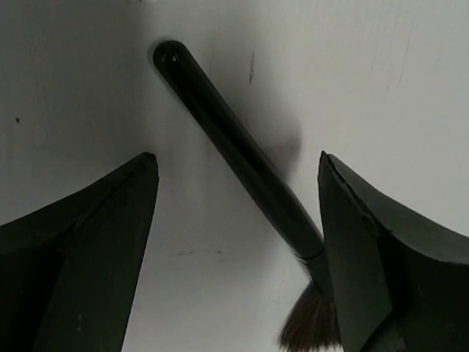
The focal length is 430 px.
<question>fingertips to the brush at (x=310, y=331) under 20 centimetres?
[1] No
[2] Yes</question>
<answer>2</answer>
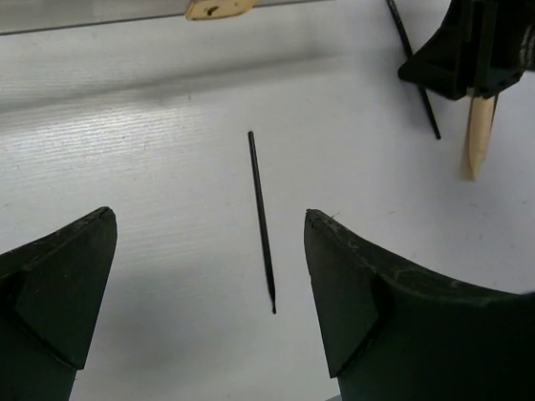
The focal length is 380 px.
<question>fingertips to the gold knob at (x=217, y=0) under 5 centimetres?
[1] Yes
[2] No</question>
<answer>2</answer>
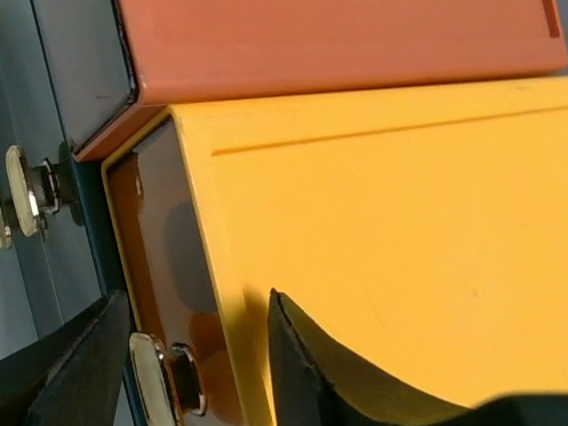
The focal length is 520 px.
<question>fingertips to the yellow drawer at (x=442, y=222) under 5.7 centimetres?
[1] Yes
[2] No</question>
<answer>2</answer>
